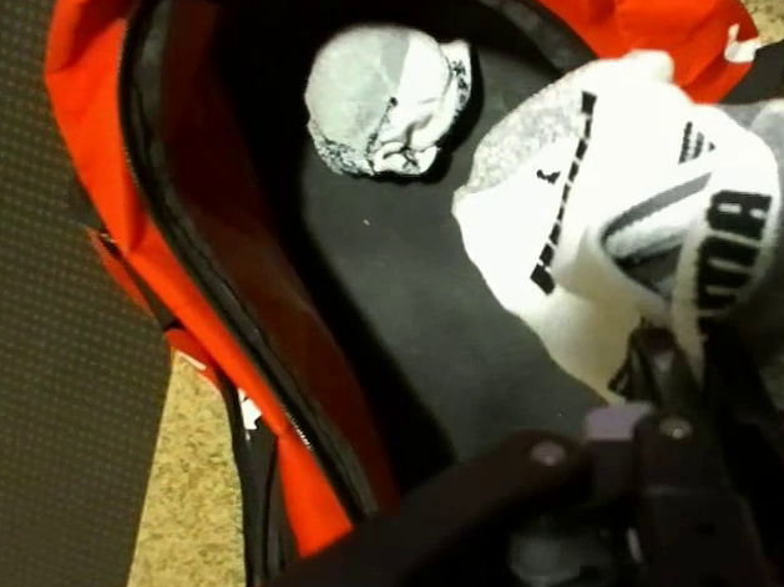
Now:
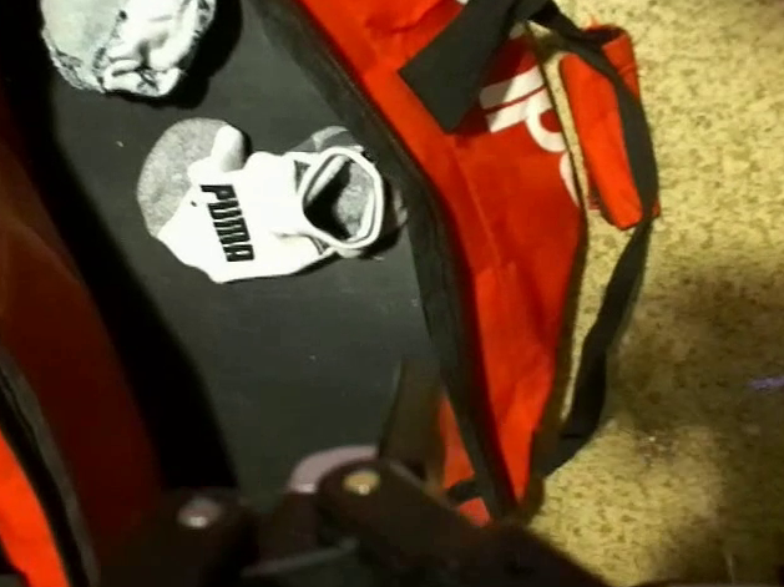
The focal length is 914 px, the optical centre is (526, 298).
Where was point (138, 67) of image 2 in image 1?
[402, 149]
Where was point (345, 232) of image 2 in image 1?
hidden
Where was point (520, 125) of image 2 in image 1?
hidden
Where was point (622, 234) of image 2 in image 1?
out of view
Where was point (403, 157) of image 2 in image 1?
hidden
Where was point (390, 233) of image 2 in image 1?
hidden
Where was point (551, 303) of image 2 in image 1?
out of view
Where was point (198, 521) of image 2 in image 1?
on the gripper
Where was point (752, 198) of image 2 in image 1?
out of view
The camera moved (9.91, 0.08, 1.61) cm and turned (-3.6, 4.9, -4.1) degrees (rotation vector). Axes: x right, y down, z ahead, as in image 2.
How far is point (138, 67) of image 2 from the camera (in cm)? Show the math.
Same point in image 1: (402, 149)
Lens distortion: small
Corrected for the turn = (402, 149) rotated by (3.6, -4.9, 4.1) degrees = (333, 75)
Shift in x = 333 - 138 = 195 px
Pixels from centre = 333 - 526 = -193 px
Depth = (focal length · move right - pixels from centre · move ahead) / shift = (914 · 9.91 - (-193) · 1.61) / 195 = (9057.74 - (-310.73)) / 195 = 9368.47 / 195 = 48.0 cm
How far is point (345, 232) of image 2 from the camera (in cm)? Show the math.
Same point in image 1: hidden, so can't triangulate
Depth by eye ≈ 51.6 cm
